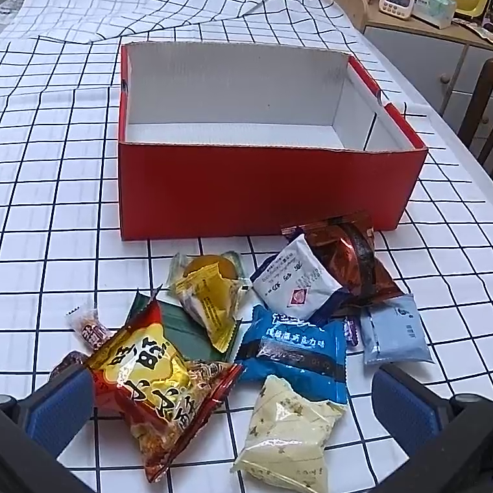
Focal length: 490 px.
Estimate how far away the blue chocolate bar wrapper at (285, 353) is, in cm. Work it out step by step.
Actual size ≈ 8.1 cm
Opposite edges: (241, 343), (346, 367)
Size in the image = √((346 − 241)² + (367 − 343)²) = 108 px
Distance = focal length × actual size / size in the image = 490 × 8.1 / 108 = 36.8 cm
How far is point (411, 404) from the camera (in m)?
0.110
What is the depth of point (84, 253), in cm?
42.1
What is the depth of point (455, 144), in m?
0.650
